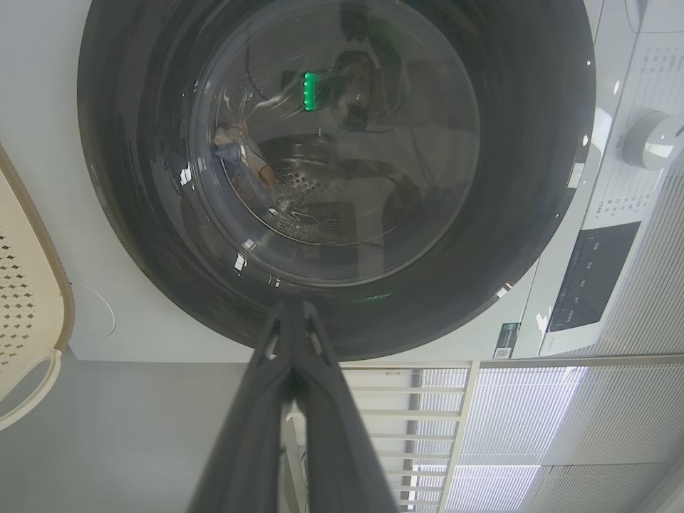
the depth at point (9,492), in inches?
15.6 inches
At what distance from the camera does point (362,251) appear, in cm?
42.2 centimetres
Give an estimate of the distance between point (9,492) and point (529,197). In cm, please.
74.1 centimetres
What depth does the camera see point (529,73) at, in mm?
310 millimetres
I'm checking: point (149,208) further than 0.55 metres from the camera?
No
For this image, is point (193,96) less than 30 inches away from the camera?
Yes
